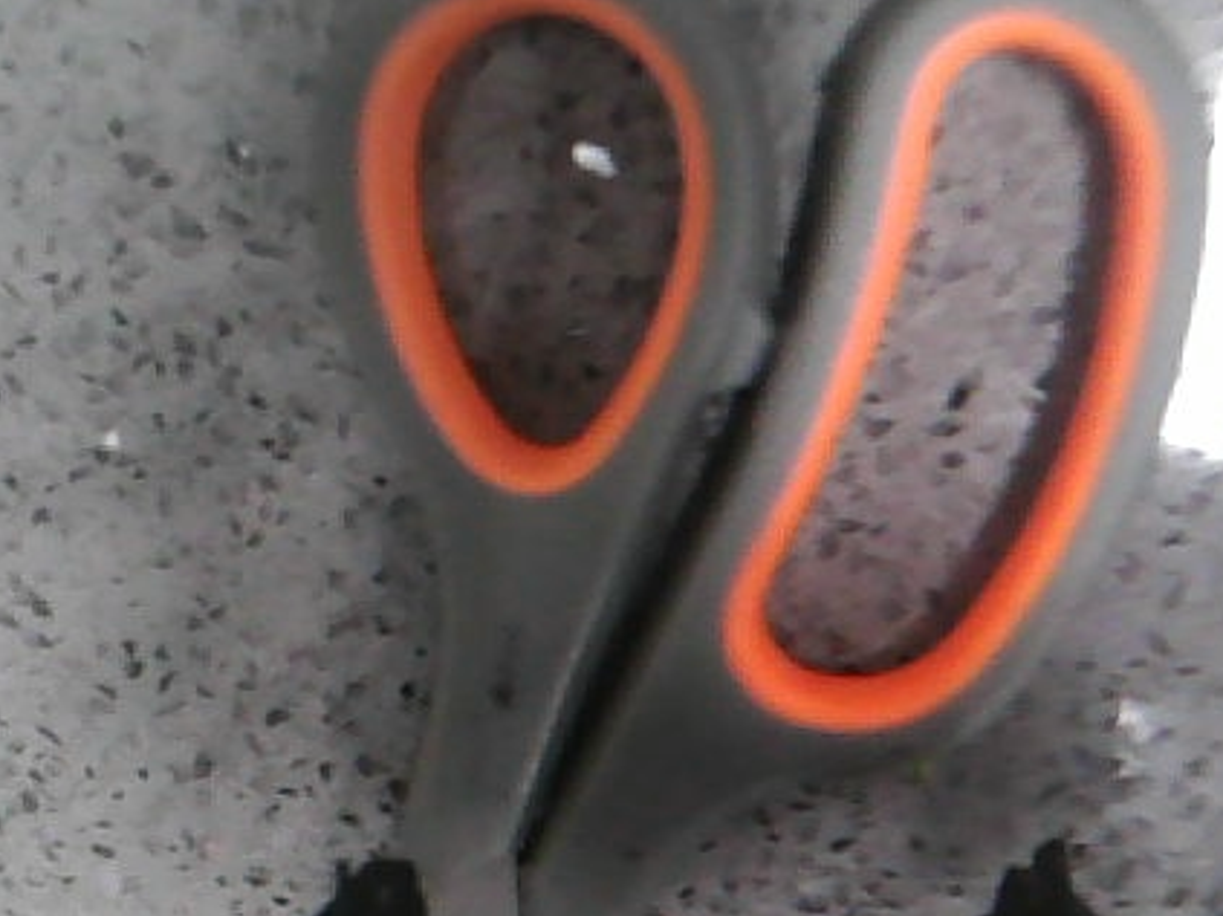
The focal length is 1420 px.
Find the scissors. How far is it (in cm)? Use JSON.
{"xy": [620, 686], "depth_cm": 13.6}
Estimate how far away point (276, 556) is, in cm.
14.5
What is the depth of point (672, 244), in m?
0.13
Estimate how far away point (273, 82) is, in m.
0.13
